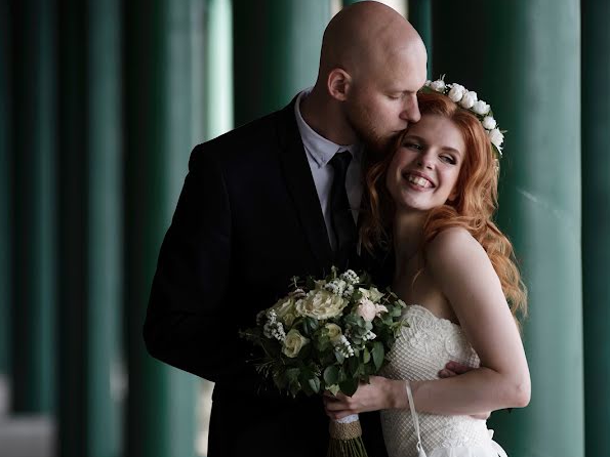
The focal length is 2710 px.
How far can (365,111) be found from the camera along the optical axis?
773 centimetres

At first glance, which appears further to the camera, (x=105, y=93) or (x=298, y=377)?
(x=105, y=93)

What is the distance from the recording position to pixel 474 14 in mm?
9527

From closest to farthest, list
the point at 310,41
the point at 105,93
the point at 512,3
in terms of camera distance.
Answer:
the point at 512,3 < the point at 310,41 < the point at 105,93

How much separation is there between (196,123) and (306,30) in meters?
4.01

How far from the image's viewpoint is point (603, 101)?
53.1ft

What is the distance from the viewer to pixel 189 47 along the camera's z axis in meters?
17.6

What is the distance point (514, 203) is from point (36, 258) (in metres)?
16.9

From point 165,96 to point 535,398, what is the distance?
7983 mm

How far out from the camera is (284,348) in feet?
23.8

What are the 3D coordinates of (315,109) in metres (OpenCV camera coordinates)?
(0.03, -0.35, 8.06)

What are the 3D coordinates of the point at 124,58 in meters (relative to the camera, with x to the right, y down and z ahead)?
(-1.18, -1.11, 17.69)

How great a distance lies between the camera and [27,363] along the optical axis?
2700 cm

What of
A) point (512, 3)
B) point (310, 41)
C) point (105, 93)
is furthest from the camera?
point (105, 93)

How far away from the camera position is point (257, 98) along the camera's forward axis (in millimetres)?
14420

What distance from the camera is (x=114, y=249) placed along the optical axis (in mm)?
21912

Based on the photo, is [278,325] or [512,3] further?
[512,3]

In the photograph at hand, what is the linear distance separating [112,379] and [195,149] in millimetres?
14657

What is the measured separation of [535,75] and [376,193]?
5.73 ft

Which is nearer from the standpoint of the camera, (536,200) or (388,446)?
(388,446)

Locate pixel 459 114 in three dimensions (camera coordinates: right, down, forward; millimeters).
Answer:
(447, -330, 7839)

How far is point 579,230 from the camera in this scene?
32.4ft

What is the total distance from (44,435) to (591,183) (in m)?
10.3
